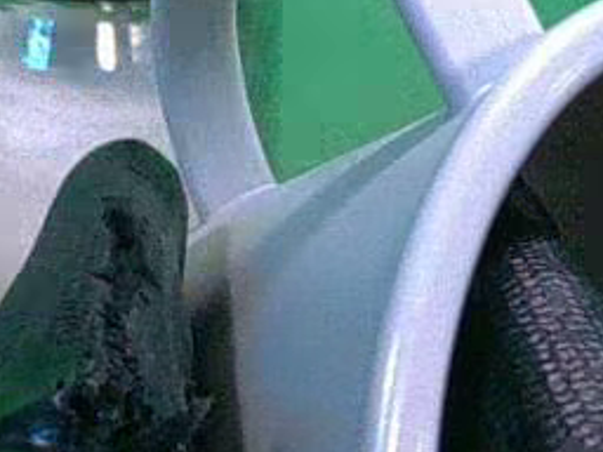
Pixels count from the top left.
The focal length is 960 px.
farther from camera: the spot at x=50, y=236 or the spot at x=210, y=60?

The spot at x=210, y=60.

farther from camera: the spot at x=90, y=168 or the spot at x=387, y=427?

The spot at x=90, y=168.

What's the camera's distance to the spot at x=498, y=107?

~0.065 m.

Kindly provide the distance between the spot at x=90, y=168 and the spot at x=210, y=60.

~0.039 m.

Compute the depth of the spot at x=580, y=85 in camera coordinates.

~0.068 m.

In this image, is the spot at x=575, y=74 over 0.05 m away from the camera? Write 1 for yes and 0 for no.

1

